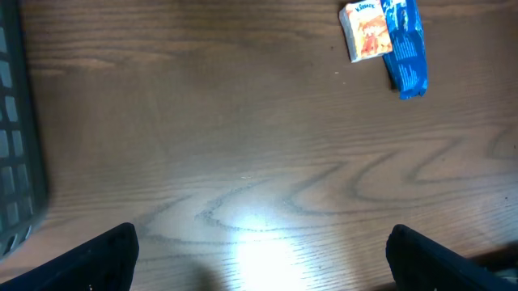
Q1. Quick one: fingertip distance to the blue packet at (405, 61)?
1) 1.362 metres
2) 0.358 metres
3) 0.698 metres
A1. 2) 0.358 metres

